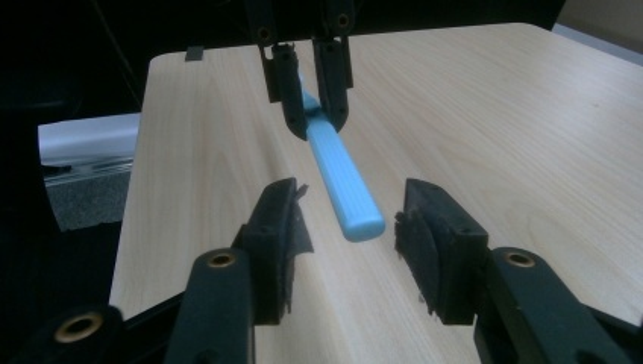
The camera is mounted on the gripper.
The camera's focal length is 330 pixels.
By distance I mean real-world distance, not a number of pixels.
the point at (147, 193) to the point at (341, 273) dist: 15.0 centimetres
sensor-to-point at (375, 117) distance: 31.1 centimetres
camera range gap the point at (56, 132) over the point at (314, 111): 96.9 centimetres
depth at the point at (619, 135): 29.3 centimetres
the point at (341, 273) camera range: 18.6 centimetres
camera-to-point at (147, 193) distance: 23.4 centimetres
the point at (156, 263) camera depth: 19.0 centimetres
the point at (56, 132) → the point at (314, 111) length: 133.8 centimetres
